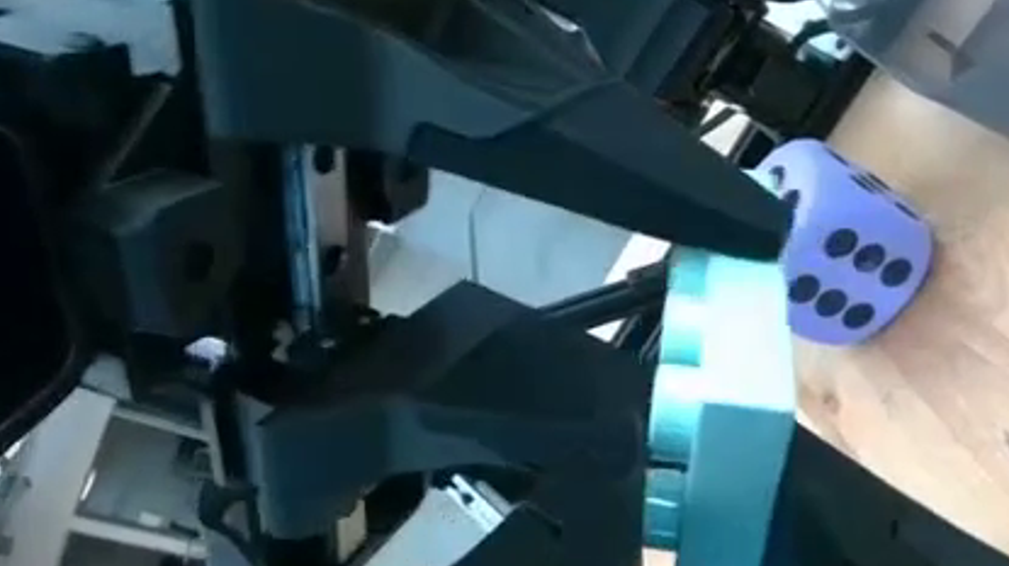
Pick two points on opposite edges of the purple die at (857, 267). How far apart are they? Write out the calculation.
Actual span ≈ 9.3 cm
Opposite edges: (835, 155), (871, 333)
Apparent span = sqrt((871 - 835)^2 + (333 - 155)^2) = 182 px
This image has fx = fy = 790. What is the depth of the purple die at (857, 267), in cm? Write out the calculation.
Distance = focal length * actual span / apparent span = 790 * 9.3 / 182 = 40.4 cm
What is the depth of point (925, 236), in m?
0.386
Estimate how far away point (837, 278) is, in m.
0.383
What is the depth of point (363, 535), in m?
0.177
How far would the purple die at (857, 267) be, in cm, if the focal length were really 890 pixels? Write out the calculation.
Distance = focal length * actual span / apparent span = 890 * 9.3 / 182 = 45.5 cm
